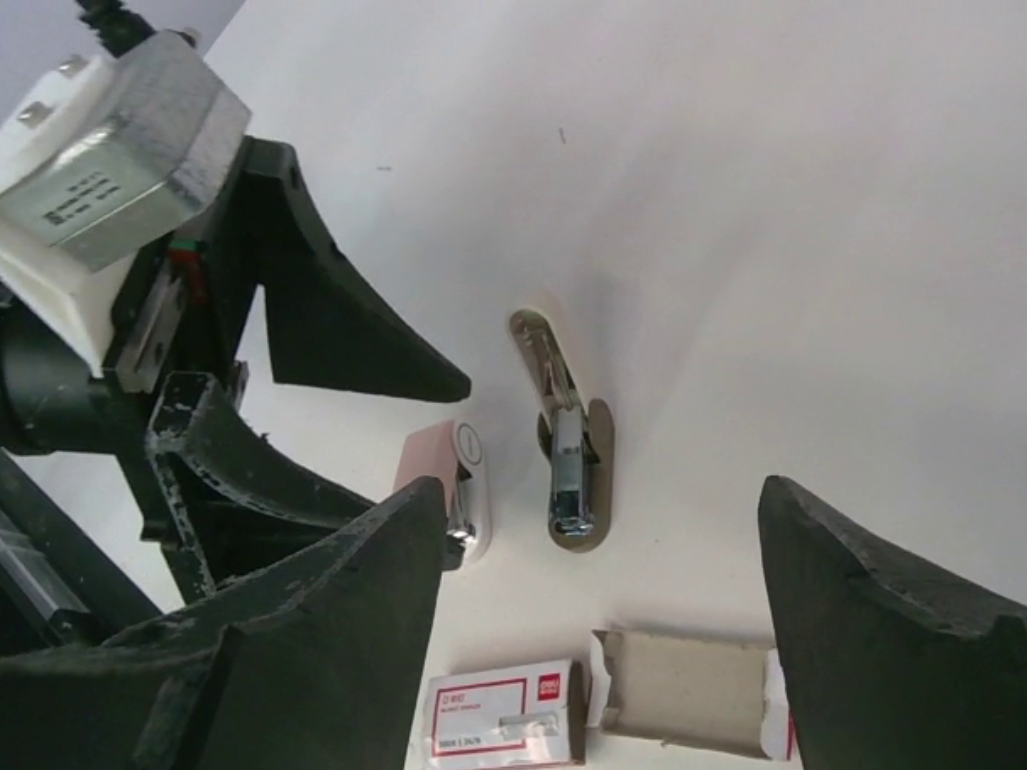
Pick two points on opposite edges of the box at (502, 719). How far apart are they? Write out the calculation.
Actual span ≈ 3.6 cm
Endpoints: (498, 671), (507, 768)
Span in pixels = √((507 − 498)² + (768 − 671)²) = 97 px
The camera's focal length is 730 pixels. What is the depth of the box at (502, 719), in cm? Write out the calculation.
Distance = focal length × actual span ÷ span in pixels = 730 × 3.6 ÷ 97 = 27.1 cm
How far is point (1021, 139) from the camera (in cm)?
31.3
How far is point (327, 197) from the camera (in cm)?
50.1
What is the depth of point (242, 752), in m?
0.07
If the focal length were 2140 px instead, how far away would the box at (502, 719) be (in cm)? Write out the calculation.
Distance = focal length × actual span ÷ span in pixels = 2140 × 3.6 ÷ 97 = 79.4 cm
